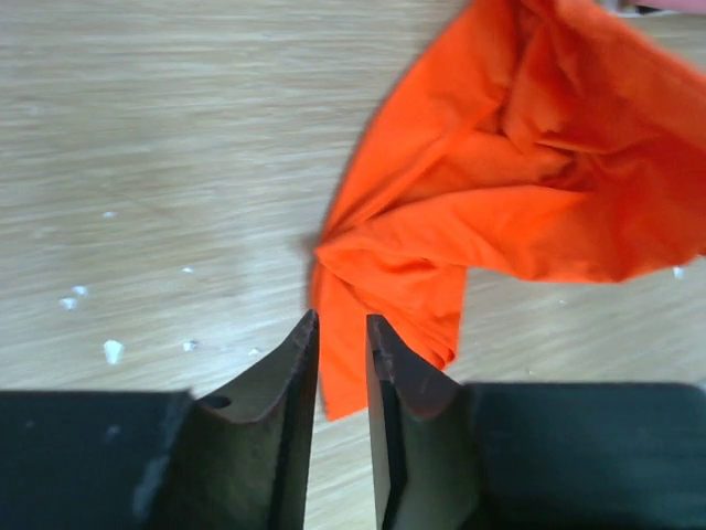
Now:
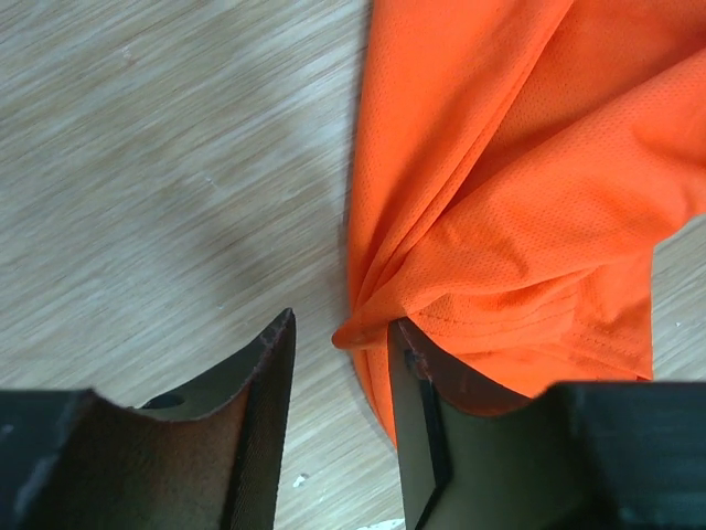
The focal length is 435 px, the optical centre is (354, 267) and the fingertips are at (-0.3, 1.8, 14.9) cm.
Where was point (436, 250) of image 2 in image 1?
[366, 230]
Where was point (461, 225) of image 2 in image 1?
[380, 223]
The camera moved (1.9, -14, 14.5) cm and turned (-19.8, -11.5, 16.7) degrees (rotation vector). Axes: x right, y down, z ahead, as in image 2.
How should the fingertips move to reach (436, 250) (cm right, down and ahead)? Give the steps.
In image 1: (366, 230)
Lens distortion: small
With the camera's turn undone = (366, 230) rotated by (19.8, 11.5, -16.7) degrees = (424, 50)
Parallax in y = 50 - 250 = -200 px
Pixels from centre = 50 - 267 = -217 px
Depth = (focal length * move down - pixels from centre * move ahead) / parallax = (435 * (-14) - (-217) * 14.5) / (-200) = (-6090 - (-3146.5)) / (-200) = -2943.5 / (-200) = 14.7 cm
Right of the camera = (x - centre x) * depth / focal length = (436 - 354) * 14.7 / 435 = 2.8 cm
Down from the camera = (y - centre y) * depth / focal length = (250 - 267) * 14.7 / 435 = -0.6 cm
Offset = (right, down, depth) - fingertips = (2.8, -0.6, 14.7) - (-0.3, 1.8, 14.9) = (3.1, -2.4, -0.2) cm
Between the fingers? no
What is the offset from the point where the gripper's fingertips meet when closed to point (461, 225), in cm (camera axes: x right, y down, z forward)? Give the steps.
In image 1: (380, 223)
Lens distortion: small
With the camera's turn undone = (380, 223) rotated by (19.8, 11.5, -16.7) degrees = (437, 36)
Parallax in y = 36 - 225 = -189 px
Pixels from centre = 36 - 267 = -231 px
Depth = (focal length * move down - pixels from centre * move ahead) / parallax = (435 * (-14) - (-231) * 14.5) / (-189) = (-6090 - (-3349.5)) / (-189) = -2740.5 / (-189) = 14.5 cm
Right of the camera = (x - centre x) * depth / focal length = (461 - 354) * 14.5 / 435 = 3.6 cm
Down from the camera = (y - centre y) * depth / focal length = (225 - 267) * 14.5 / 435 = -1.4 cm
Offset = (right, down, depth) - fingertips = (3.6, -1.4, 14.5) - (-0.3, 1.8, 14.9) = (3.9, -3.2, -0.4) cm
Between the fingers? no
